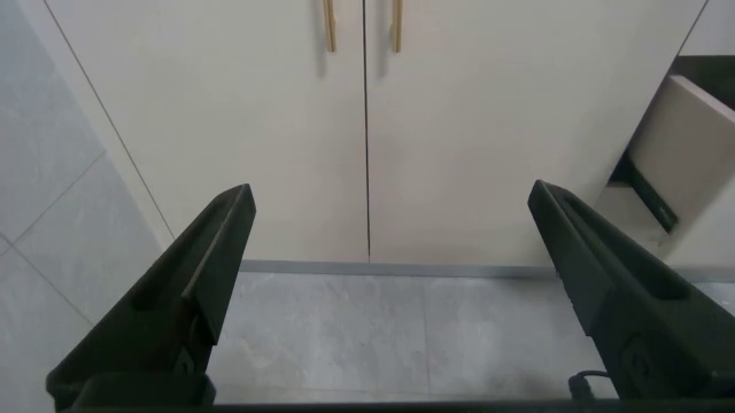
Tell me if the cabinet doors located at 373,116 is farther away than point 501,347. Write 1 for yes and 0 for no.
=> 0
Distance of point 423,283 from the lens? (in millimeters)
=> 812 millimeters
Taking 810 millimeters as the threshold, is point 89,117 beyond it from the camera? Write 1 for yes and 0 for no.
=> 0
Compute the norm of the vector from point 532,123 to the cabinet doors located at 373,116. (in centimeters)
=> 21.3 centimeters
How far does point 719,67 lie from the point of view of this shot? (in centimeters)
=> 45.2 centimeters
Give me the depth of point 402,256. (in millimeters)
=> 712 millimeters
